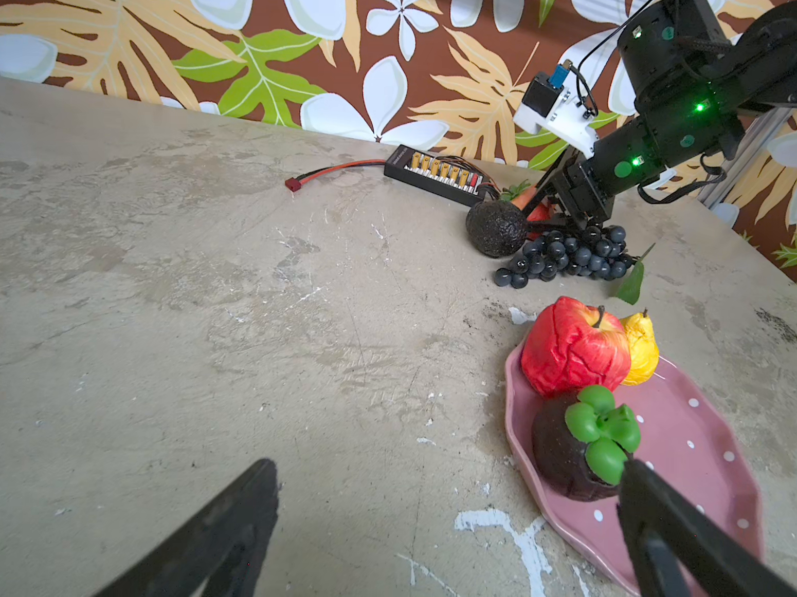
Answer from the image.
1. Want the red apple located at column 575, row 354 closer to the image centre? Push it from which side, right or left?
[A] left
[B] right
[B]
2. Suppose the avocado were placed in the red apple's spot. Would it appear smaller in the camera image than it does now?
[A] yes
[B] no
[B]
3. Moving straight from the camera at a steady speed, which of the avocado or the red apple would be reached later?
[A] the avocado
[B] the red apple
[A]
